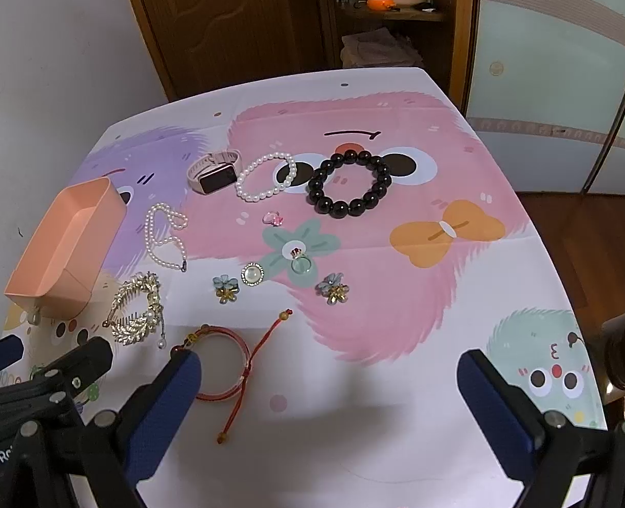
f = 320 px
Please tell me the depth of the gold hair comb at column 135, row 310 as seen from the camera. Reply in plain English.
Roughly 260mm.

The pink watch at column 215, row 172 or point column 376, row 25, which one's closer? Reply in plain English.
It's the pink watch at column 215, row 172.

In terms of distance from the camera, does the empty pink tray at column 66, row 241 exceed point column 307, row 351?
Yes.

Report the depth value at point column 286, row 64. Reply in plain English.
Looks like 1335mm.

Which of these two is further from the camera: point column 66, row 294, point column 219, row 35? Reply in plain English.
Point column 219, row 35 sits farther back.

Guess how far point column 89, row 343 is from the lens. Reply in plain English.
It's about 123mm away.

